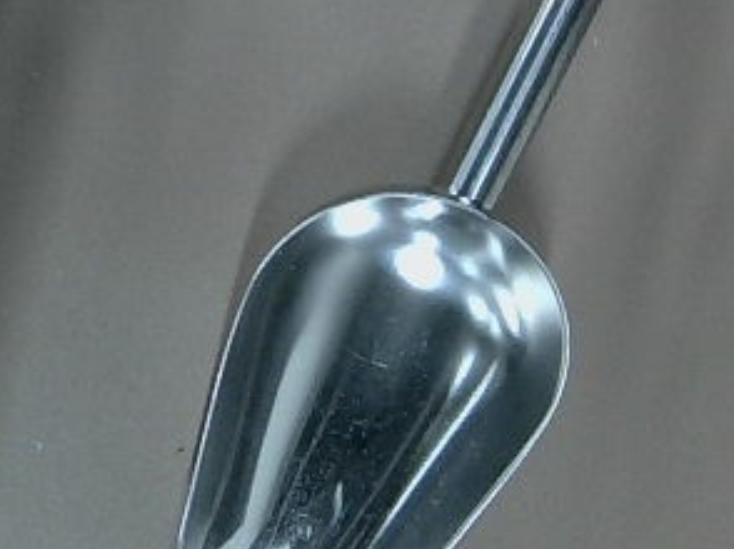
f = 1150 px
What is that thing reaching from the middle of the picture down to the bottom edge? It's the shiny, rounded bowl of a metal scoop.
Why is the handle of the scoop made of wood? The handle isn't wooden; it looks like shiny metal.
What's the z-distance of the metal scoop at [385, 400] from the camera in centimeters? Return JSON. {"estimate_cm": 36.5}
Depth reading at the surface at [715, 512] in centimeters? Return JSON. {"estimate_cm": 41.2}
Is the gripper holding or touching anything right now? No gripper can be seen in this view, so nothing is shown being held or touched by one.
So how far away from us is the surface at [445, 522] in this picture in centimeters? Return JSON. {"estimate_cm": 36.8}
